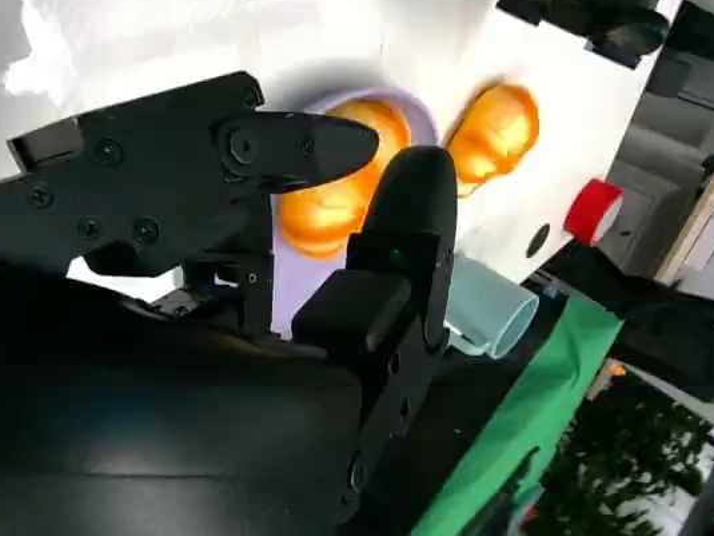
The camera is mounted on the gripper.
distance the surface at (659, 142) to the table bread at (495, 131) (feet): 6.9
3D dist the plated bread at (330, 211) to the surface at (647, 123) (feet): 8.1
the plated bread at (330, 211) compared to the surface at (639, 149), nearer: plated bread at (330, 211)
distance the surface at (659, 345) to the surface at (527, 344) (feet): 1.7
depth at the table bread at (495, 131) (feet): 1.4
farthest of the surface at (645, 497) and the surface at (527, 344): surface at (645, 497)
